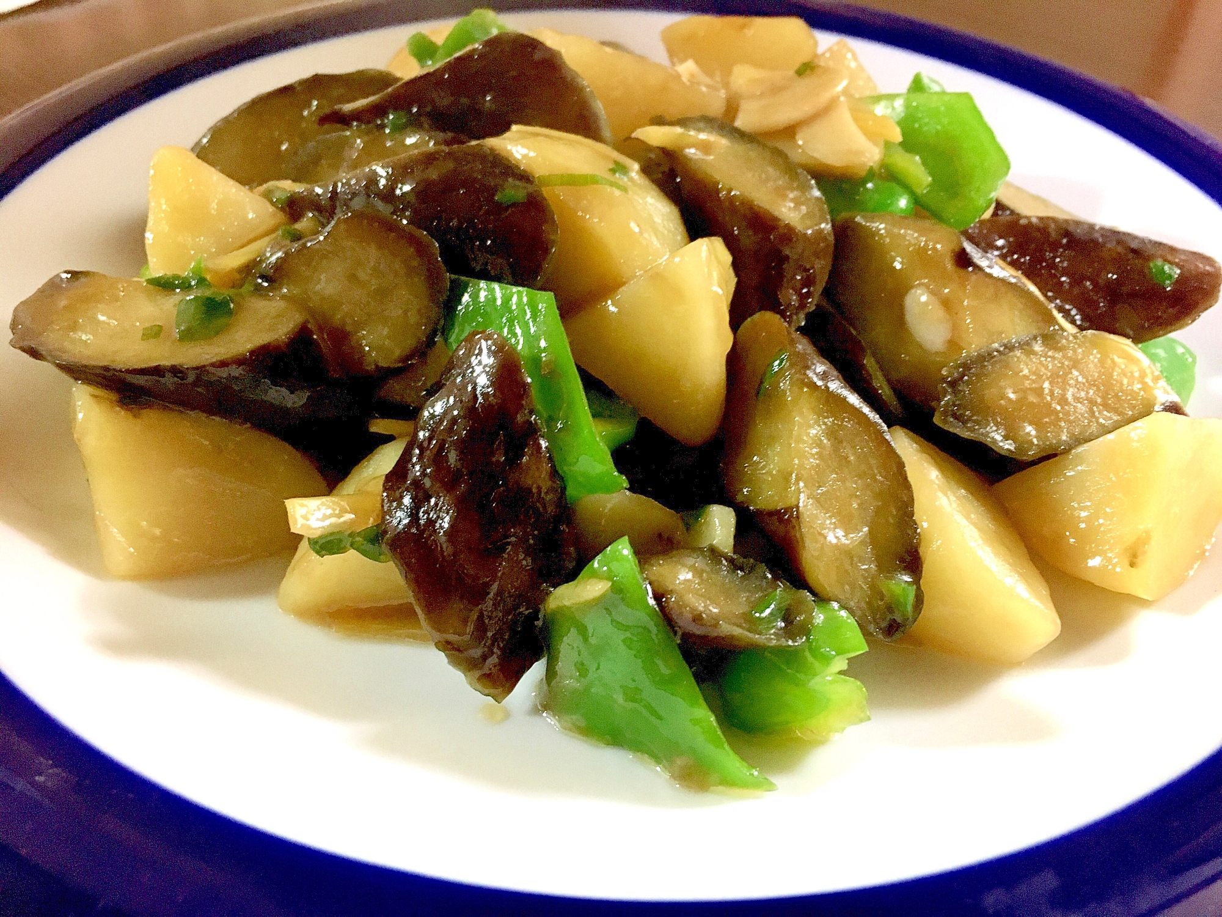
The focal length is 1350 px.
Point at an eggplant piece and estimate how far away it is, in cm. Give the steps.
Pixel: (481, 515)
Endpoints: (474, 331), (489, 694)
Span in pixels = √((489 - 474)² + (694 - 331)²) = 363 px
Real span ≈ 4.9 cm
Distance = focal length · real span / span in pixels = 1350 · 4.9 / 363 = 18.2 cm
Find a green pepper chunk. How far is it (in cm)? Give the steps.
Pixel: (633, 677)
Endpoints: (567, 584), (711, 785)
Span in pixels = √((711 - 567)² + (785 - 584)²) = 247 px
Real span ≈ 3.3 cm
Distance = focal length · real span / span in pixels = 1350 · 3.3 / 247 = 18.0 cm
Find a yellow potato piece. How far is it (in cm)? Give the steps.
Pixel: (184, 488)
Endpoints: (84, 461), (324, 493)
Span in pixels = √((324 - 84)² + (493 - 461)²) = 242 px
Real span ≈ 3.7 cm
Distance = focal length · real span / span in pixels = 1350 · 3.7 / 242 = 20.6 cm
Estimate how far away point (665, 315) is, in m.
0.206
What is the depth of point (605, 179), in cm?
21.7
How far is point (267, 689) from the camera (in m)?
0.186
